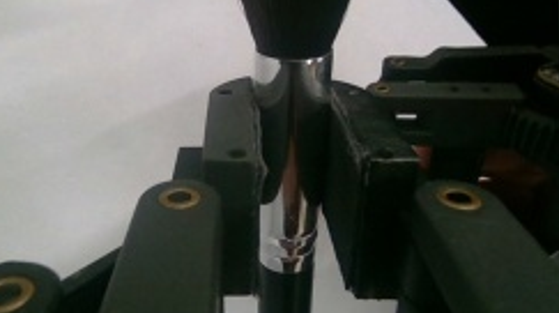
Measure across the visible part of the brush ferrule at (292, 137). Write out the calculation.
Physical size ≈ 4.0 cm
Endpoints: (292, 60), (292, 272)
Size in pixels = 272 - 60 = 212 px
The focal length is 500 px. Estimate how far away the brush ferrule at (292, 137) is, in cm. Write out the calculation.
Distance = focal length * physical size / size in pixels = 500 * 4.0 / 212 = 9.4 cm
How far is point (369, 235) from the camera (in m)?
0.080
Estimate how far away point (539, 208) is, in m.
0.178
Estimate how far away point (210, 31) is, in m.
0.249
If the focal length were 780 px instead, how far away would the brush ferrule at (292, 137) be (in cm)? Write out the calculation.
Distance = focal length * physical size / size in pixels = 780 * 4.0 / 212 = 14.7 cm
